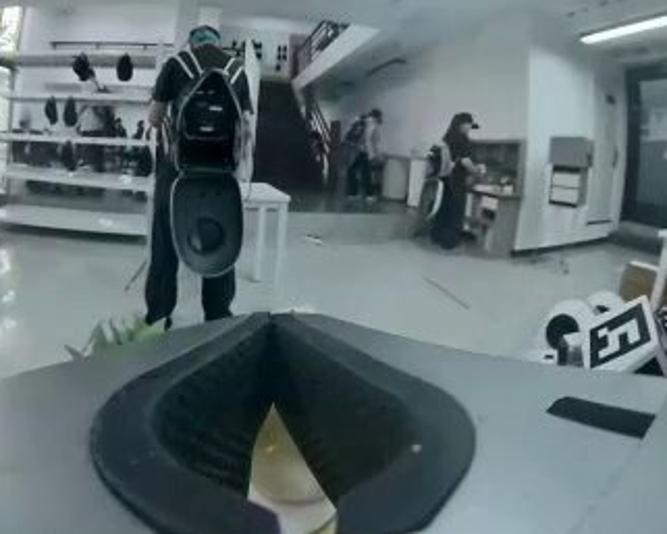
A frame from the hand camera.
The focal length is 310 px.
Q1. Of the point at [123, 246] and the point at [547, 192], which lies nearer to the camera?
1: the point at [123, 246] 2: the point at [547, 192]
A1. 1: the point at [123, 246]

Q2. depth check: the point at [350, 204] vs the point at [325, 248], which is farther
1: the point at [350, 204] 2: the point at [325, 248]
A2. 1: the point at [350, 204]

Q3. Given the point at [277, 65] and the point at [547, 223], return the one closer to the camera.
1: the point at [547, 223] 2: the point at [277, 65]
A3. 1: the point at [547, 223]

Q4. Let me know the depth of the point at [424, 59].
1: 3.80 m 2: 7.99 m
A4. 1: 3.80 m

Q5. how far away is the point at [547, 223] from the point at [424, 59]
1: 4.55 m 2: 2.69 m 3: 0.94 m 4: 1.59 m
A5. 2: 2.69 m

